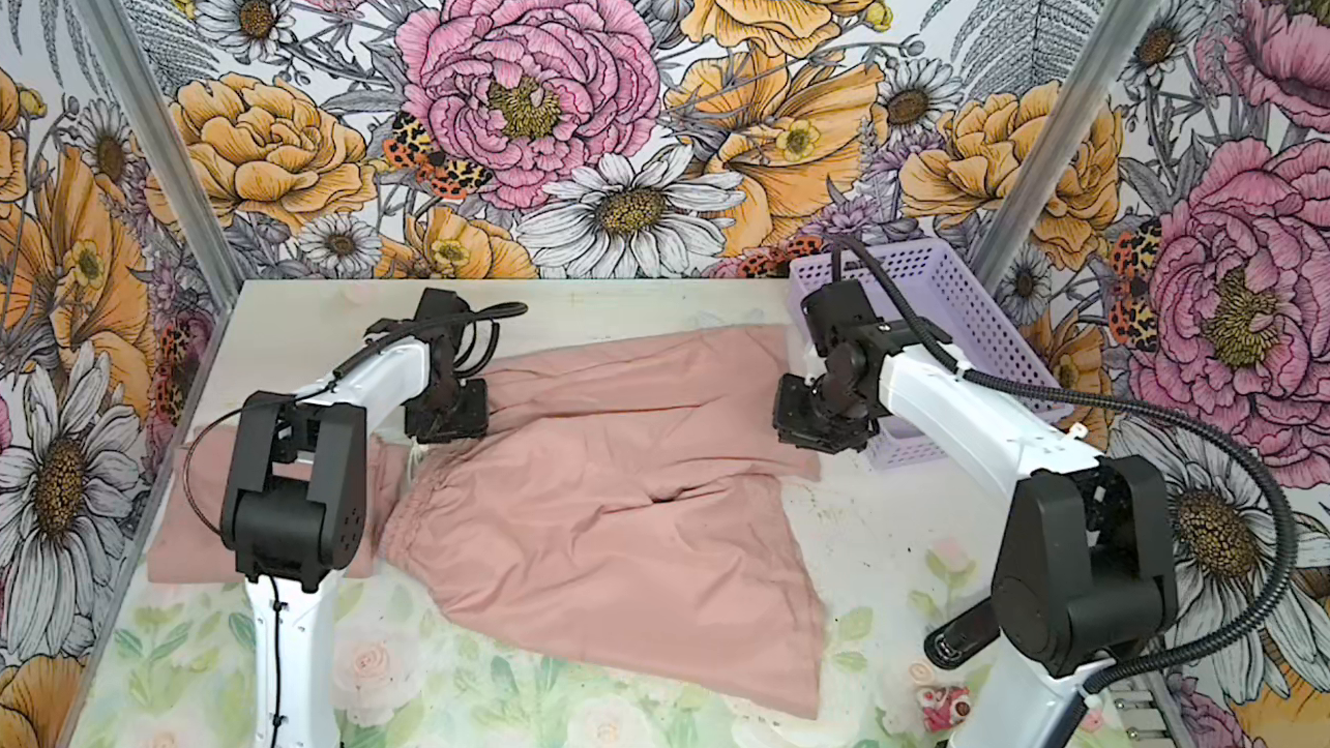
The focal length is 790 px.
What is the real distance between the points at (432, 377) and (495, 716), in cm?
36.6
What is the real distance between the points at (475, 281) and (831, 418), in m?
0.648
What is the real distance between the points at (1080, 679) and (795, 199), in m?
0.768
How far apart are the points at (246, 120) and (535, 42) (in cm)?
40.5
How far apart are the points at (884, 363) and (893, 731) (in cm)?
42.6
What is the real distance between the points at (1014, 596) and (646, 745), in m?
0.436
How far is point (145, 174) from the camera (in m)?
1.046
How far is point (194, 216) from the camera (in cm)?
113.7
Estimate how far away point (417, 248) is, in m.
1.227
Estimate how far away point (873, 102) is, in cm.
104.2
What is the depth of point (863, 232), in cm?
120.5
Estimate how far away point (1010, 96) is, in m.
1.033
